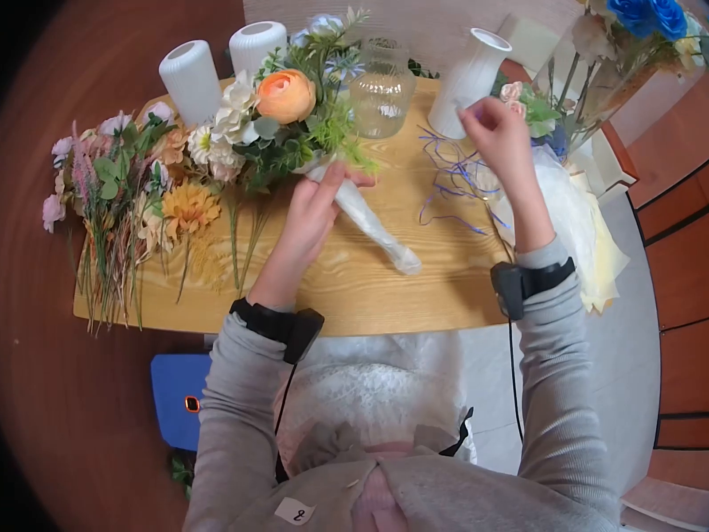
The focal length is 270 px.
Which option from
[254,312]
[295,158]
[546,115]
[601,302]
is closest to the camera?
[295,158]

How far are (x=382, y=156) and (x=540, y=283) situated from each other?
33.8 centimetres

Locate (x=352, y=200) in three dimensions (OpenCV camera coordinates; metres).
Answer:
(-0.003, -0.073, 0.301)

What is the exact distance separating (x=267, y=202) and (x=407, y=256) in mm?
227

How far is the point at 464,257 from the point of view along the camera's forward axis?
407 mm

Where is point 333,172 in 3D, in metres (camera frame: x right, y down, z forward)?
(-0.023, -0.098, 0.275)

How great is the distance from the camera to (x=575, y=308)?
0.23m

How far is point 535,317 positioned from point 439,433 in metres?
0.28

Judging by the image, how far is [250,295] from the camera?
0.30 m

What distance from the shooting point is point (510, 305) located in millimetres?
278

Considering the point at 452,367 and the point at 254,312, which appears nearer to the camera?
the point at 254,312

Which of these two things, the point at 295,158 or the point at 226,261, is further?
the point at 226,261

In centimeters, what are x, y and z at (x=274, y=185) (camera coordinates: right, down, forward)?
(-12.8, -12.5, 40.3)

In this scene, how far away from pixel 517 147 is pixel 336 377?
0.49 m

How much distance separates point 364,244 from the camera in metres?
0.40

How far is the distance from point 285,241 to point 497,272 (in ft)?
0.79

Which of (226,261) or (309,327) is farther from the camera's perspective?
(226,261)

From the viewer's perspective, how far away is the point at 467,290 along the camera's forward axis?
1.291 ft

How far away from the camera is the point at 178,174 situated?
38.2cm

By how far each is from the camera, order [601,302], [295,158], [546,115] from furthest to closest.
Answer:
[601,302]
[546,115]
[295,158]

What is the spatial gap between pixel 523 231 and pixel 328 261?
26.0cm

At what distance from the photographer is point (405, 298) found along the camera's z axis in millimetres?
383

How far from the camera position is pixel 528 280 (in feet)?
0.86
